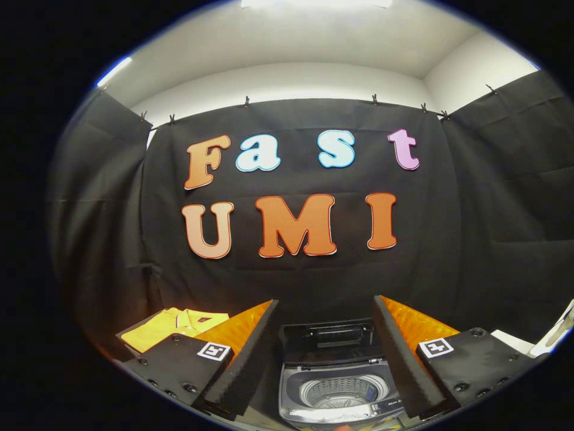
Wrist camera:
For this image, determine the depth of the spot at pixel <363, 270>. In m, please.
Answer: 0.902 m
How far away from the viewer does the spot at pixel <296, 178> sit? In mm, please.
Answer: 987 mm
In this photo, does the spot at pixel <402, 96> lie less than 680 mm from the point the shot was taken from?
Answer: no
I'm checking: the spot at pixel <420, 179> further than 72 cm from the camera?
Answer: yes
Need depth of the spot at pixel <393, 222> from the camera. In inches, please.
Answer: 35.7 in
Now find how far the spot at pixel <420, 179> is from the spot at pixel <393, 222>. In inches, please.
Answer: 13.8 in
